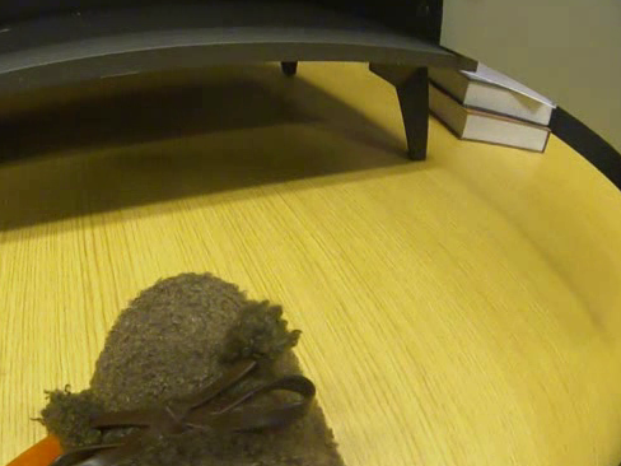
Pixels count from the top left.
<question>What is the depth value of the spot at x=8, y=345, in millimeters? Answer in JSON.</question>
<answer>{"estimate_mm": 147}</answer>
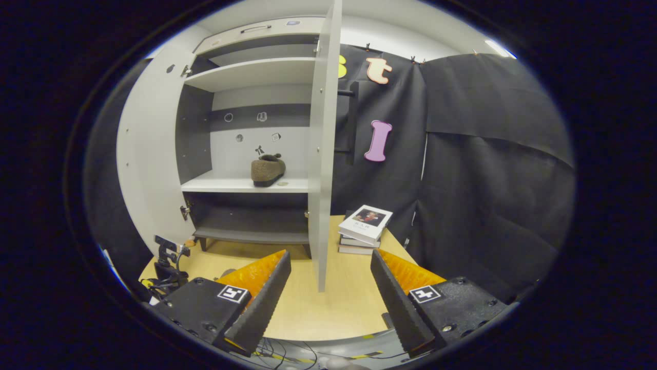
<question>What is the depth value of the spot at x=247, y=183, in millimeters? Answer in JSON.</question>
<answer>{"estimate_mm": 502}</answer>
